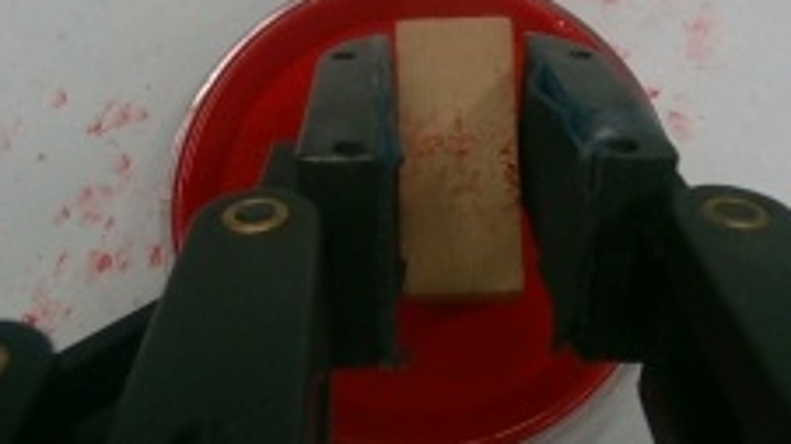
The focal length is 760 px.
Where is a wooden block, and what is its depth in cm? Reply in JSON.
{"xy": [456, 54], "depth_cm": 10.0}
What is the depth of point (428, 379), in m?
0.111
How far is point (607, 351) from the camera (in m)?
0.087
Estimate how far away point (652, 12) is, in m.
0.138
